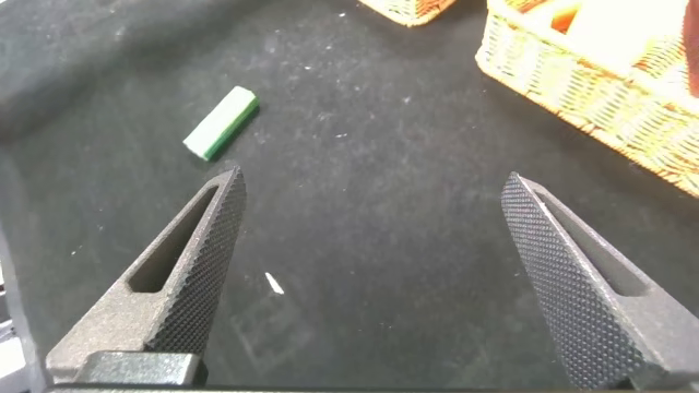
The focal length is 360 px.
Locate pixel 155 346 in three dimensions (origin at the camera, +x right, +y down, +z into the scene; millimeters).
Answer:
(-40, 31, 73)

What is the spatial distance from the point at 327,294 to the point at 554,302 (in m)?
0.192

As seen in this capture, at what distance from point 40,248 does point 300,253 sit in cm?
26.2

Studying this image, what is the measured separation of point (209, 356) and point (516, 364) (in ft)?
0.714

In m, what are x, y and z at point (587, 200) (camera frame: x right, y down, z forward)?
(0.183, 0.000, 0.269)

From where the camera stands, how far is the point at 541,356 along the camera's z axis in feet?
0.746

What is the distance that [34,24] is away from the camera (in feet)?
1.714

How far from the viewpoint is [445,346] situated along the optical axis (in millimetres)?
241

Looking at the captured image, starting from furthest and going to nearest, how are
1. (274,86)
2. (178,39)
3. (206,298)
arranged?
(178,39)
(274,86)
(206,298)

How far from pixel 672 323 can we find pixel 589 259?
23 millimetres

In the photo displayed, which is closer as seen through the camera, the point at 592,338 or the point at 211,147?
the point at 592,338

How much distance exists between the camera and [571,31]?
0.288 metres

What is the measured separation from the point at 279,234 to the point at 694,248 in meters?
0.302

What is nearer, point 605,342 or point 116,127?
point 605,342

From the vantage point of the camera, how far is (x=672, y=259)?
0.240m

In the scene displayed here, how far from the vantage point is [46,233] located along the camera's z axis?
0.345 m

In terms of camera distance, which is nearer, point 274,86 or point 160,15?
point 274,86

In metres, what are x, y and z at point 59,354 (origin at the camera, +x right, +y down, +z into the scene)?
(-0.057, 0.031, 0.070)

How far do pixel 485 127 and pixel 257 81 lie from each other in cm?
24.4

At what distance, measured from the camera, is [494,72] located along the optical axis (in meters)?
0.333

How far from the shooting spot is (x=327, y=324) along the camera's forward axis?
26.2cm

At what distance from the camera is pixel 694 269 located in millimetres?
235

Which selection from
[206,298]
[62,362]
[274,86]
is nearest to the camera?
[62,362]
